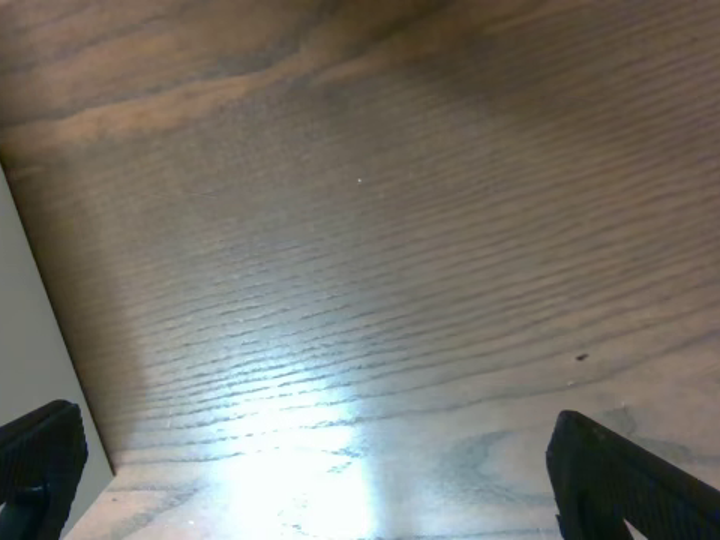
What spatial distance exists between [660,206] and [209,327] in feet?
0.701

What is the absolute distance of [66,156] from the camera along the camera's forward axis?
8.78 inches

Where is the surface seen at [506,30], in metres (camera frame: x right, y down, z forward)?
(0.061, -0.101, 0.212)

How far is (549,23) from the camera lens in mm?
212

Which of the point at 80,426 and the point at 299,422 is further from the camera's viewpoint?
the point at 299,422

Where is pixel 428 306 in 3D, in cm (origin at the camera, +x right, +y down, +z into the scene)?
(3.1, 1.7, 23.4)

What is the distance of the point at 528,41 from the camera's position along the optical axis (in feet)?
0.699

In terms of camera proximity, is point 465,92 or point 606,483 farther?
point 465,92

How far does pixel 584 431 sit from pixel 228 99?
194 millimetres

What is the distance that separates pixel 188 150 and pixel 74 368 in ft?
0.429

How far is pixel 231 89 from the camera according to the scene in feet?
0.712

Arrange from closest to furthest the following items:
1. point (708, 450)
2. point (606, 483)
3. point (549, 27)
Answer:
point (606, 483) → point (549, 27) → point (708, 450)

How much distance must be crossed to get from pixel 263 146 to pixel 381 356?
114 mm

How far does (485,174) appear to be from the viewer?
0.732 ft

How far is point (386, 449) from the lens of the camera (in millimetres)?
247

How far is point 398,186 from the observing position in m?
0.224

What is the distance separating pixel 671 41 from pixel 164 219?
0.767ft

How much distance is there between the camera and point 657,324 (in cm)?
23.4

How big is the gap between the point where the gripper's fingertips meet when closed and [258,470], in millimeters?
177

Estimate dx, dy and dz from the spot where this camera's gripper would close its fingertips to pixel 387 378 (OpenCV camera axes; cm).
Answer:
(2.3, 1.9, 14.6)

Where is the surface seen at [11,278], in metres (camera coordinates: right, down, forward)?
(-0.163, 0.004, 0.211)

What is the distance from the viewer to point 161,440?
0.249 m

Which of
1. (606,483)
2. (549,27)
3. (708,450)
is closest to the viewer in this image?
(606,483)

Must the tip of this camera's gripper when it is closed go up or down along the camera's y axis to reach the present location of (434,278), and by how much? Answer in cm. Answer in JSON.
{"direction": "up", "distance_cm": 3.1}

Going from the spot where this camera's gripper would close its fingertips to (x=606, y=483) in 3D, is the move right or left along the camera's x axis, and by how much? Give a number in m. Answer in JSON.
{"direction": "right", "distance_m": 0.050}
